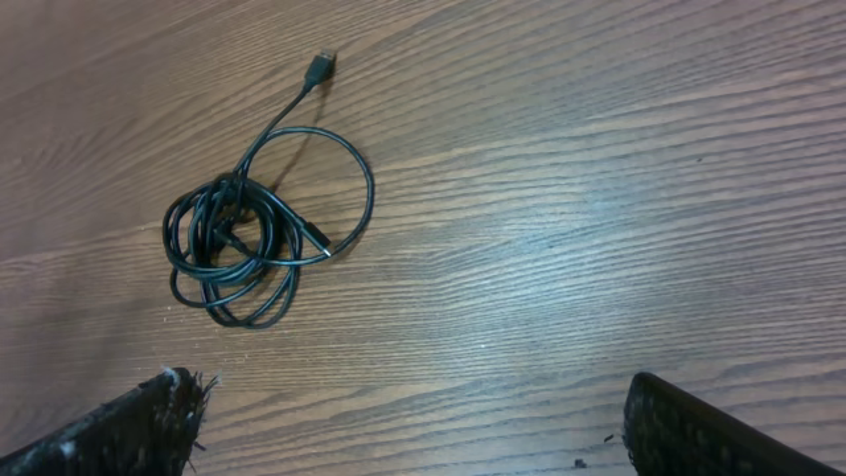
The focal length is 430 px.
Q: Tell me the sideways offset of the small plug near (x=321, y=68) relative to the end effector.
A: 83 millimeters left.
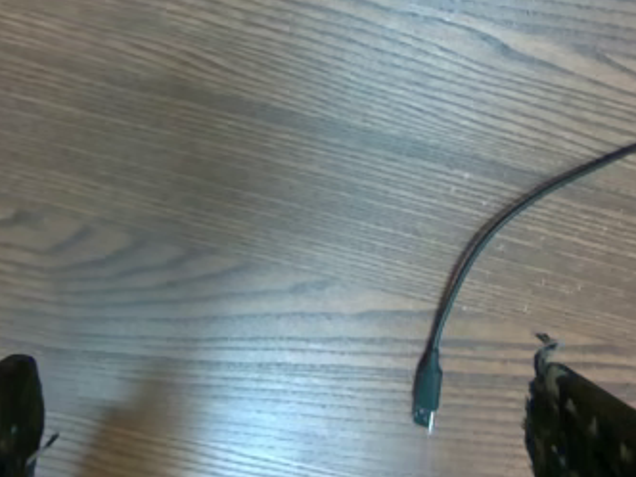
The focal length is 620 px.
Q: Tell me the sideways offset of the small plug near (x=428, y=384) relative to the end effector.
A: 84 millimeters right.
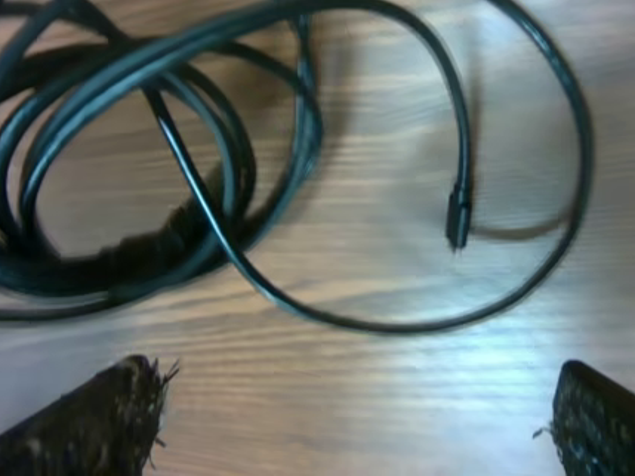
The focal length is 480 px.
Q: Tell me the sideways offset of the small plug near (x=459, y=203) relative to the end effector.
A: 41 millimeters right.
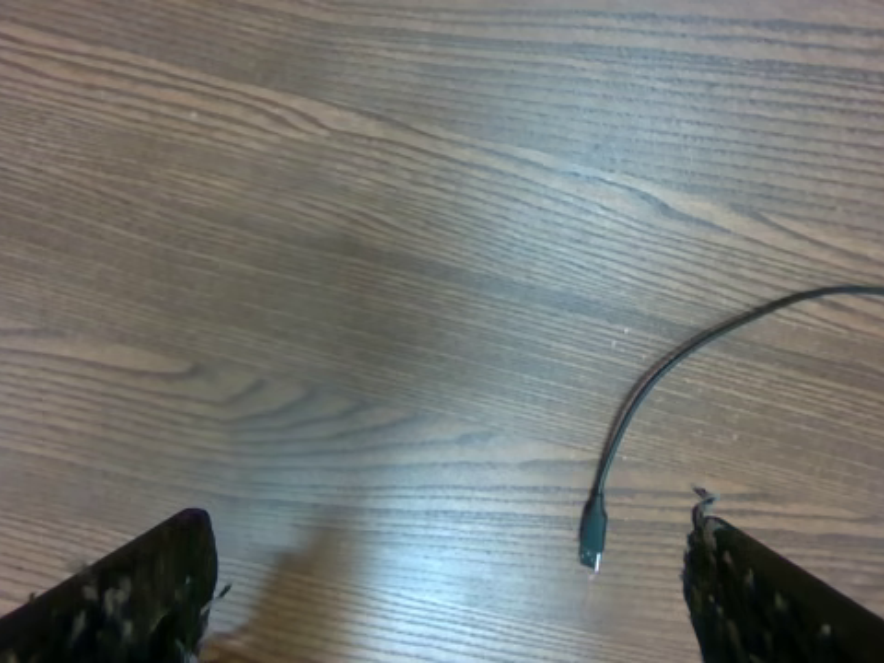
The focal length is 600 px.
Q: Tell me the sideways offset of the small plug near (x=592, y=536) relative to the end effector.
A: 86 millimeters right.
